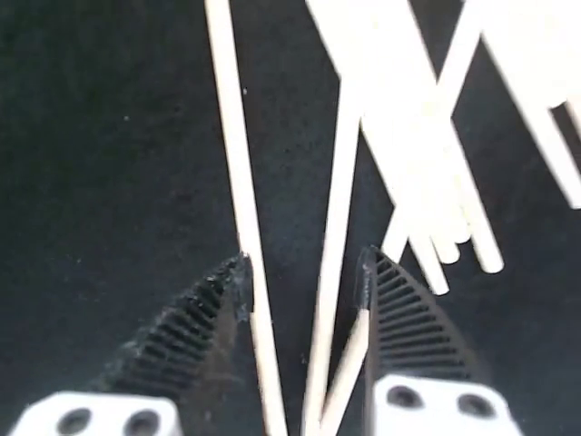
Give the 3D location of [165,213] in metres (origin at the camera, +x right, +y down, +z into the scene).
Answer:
(-0.034, 0.000, 0.119)

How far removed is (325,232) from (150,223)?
0.169ft

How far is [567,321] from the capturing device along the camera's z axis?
140 mm

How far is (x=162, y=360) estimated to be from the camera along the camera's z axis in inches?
3.47

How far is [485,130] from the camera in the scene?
0.119 m

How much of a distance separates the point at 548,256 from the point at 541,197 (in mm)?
21

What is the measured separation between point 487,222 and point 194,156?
0.091 m

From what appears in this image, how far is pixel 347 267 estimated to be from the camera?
12.9 centimetres

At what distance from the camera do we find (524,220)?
0.128 metres

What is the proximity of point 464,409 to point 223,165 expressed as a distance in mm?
81

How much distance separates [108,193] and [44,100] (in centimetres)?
2.8

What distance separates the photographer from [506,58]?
111mm

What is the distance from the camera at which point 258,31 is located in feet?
0.347

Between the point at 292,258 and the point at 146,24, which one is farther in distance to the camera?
the point at 292,258

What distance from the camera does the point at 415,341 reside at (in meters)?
0.093

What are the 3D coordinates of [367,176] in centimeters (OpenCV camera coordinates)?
(2.4, -1.0, 12.1)

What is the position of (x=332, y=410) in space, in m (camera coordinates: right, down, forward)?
(0.016, 0.067, 0.140)

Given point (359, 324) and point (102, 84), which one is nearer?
point (102, 84)

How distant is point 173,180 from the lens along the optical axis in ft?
0.380

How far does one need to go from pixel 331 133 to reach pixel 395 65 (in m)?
0.024
